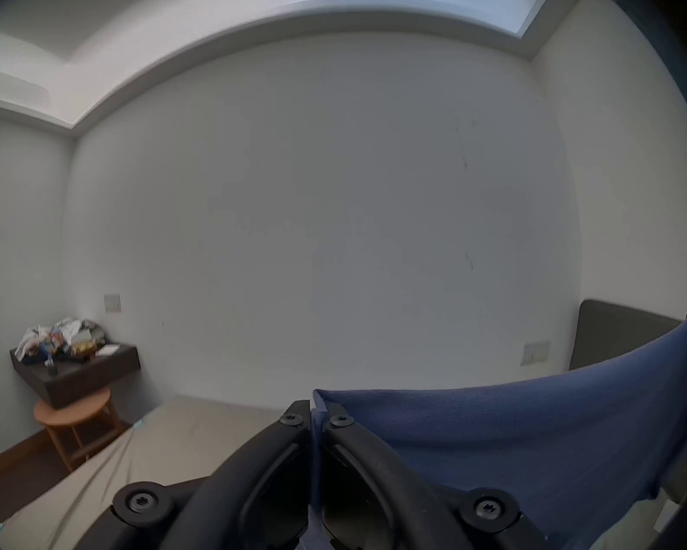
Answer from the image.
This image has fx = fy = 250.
Q1. Report the depth value at the spot at 340,277.
A1. The camera is separated from the spot at 340,277 by 89.8 centimetres.

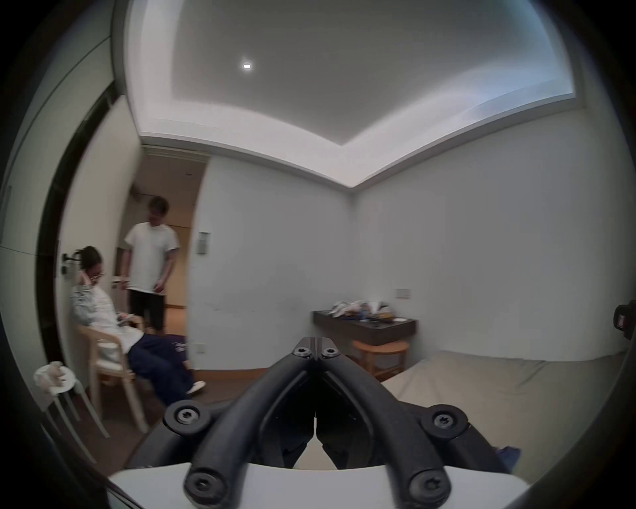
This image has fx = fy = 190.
Q2. Report the depth value at the spot at 237,141.
A2. The camera is separated from the spot at 237,141 by 177.2 centimetres.

